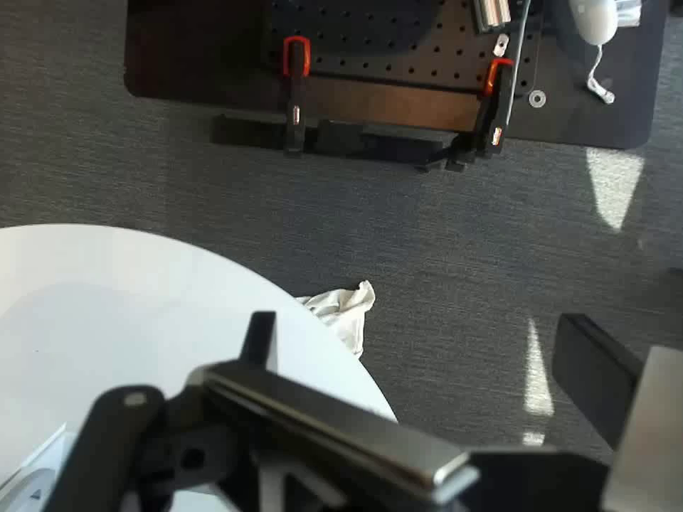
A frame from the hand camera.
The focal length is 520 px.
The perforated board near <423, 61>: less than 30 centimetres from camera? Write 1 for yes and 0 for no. 0
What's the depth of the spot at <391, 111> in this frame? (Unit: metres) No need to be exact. Close to 0.58 metres.
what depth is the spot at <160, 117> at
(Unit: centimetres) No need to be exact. Roughly 137 centimetres.
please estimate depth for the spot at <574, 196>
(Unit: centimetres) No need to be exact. I'd say 149 centimetres.
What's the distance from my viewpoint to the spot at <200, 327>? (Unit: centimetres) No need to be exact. Somewhere near 69 centimetres.
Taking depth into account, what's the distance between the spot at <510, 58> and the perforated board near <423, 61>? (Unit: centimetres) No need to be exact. About 9 centimetres.
